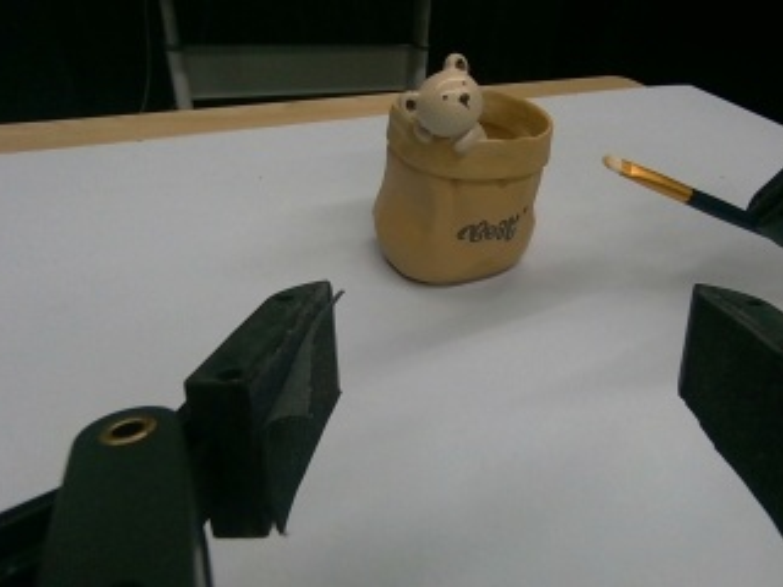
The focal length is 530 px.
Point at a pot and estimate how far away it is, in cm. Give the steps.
Pixel: (463, 209)
Endpoints: (439, 284), (479, 85)
Size in the image = sqrt((479 - 439)^2 + (284 - 85)^2) = 203 px
Physical size ≈ 9.5 cm
Depth = focal length * physical size / size in the image = 530 * 9.5 / 203 = 24.8 cm
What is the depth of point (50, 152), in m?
0.323
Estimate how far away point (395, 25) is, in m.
1.632
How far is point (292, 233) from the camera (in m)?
0.289
